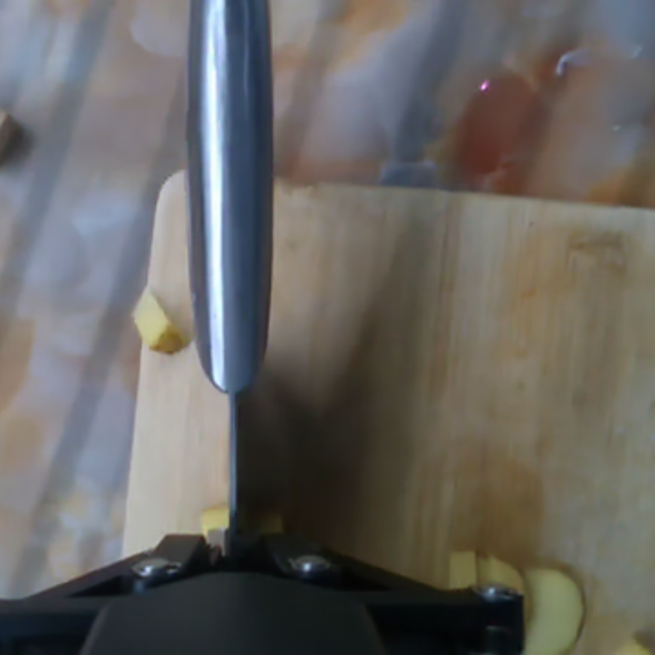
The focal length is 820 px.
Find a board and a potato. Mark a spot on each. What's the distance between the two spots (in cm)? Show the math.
Board: pixel (543, 384), depth ≈ 27.6 cm
Potato: pixel (162, 337), depth ≈ 27.4 cm
Gap in the image plane ≈ 12.8 cm
Depth gap = 27.6 - 27.4 = 0.2 cm
Total distance = √(gap in the image plane² + depth gap²) = √(12.8² + 0.2²) = 12.8 cm
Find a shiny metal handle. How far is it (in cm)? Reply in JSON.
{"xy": [231, 97], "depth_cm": 14.3}
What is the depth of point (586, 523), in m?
0.278
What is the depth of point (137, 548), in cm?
28.1
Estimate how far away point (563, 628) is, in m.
0.278
